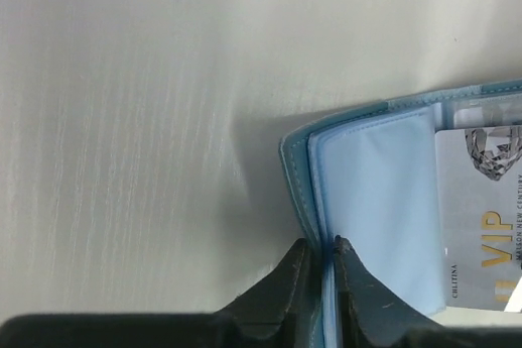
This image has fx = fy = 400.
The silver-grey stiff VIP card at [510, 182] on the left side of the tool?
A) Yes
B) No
B
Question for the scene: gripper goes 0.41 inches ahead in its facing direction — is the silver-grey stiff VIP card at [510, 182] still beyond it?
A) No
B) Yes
B
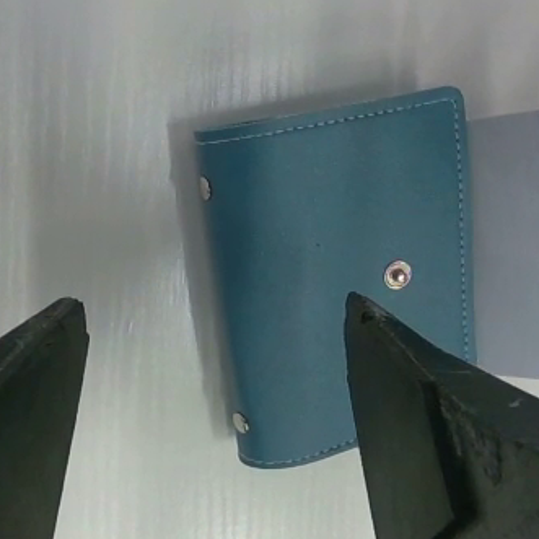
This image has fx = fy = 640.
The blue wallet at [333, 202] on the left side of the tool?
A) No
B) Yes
A
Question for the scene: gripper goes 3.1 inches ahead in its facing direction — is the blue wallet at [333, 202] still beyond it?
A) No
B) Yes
A
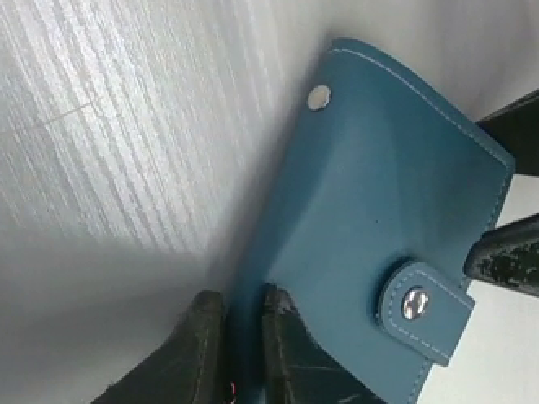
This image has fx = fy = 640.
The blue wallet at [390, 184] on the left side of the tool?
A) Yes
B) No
B
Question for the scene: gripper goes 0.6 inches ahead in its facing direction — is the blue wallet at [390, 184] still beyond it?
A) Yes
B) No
A
